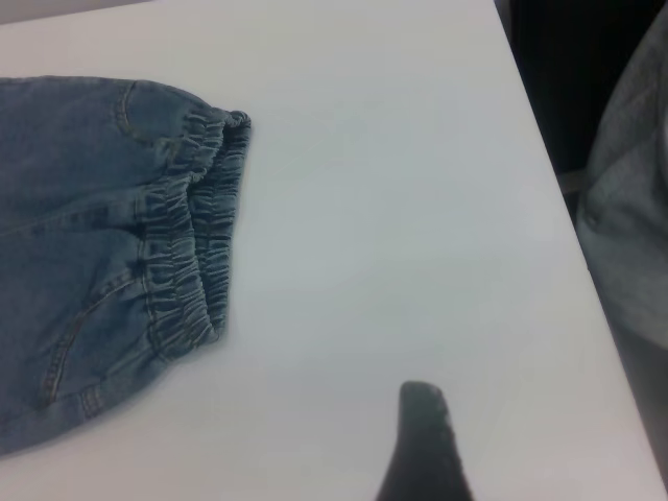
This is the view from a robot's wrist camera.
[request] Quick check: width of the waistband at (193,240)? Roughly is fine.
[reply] 7 centimetres
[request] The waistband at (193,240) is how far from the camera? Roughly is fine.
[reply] 49 centimetres
